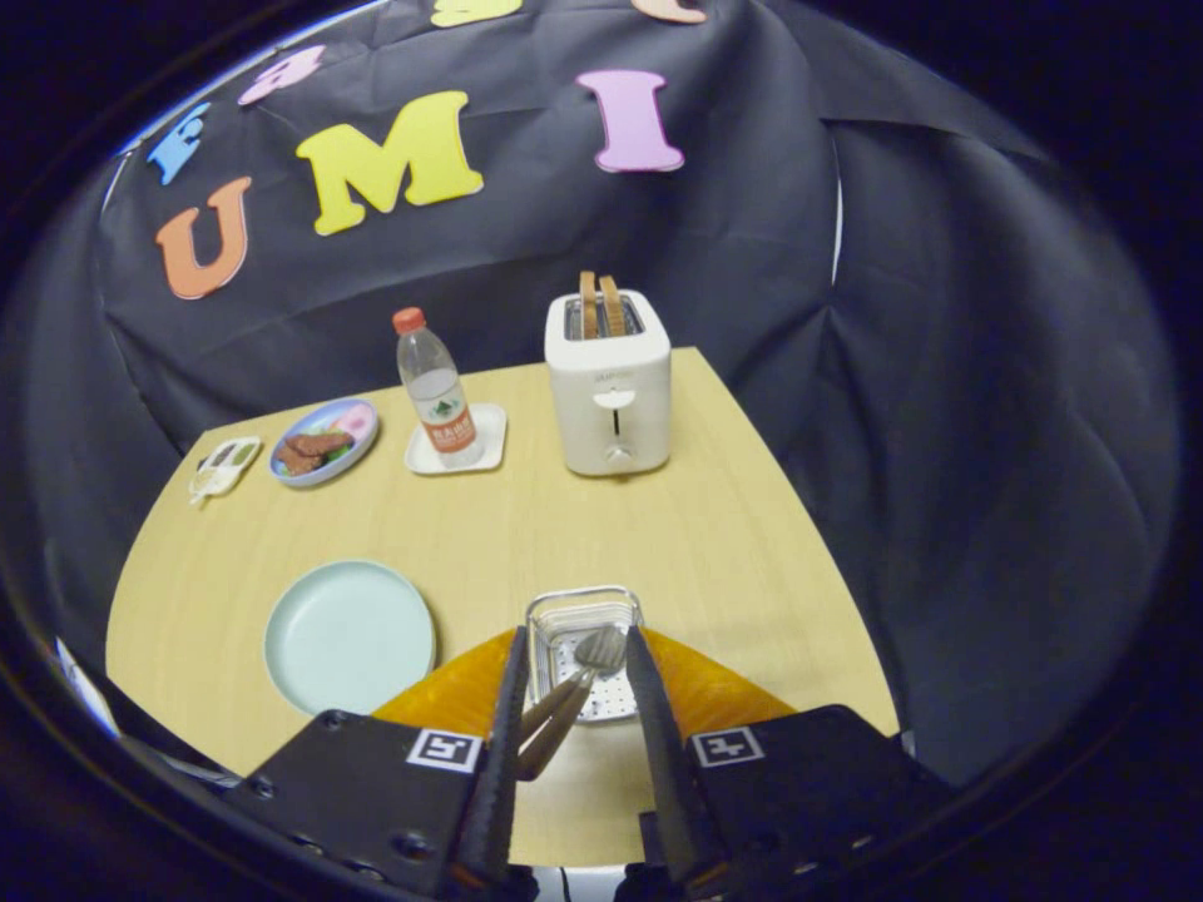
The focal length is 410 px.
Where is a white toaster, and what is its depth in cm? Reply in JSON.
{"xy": [609, 367], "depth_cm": 34.5}
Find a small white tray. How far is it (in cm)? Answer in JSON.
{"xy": [425, 461], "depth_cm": 51.4}
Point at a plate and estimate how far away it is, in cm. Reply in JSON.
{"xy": [359, 415], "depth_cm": 60.3}
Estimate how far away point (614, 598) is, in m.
0.340
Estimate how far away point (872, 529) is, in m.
0.669
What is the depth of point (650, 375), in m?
0.350
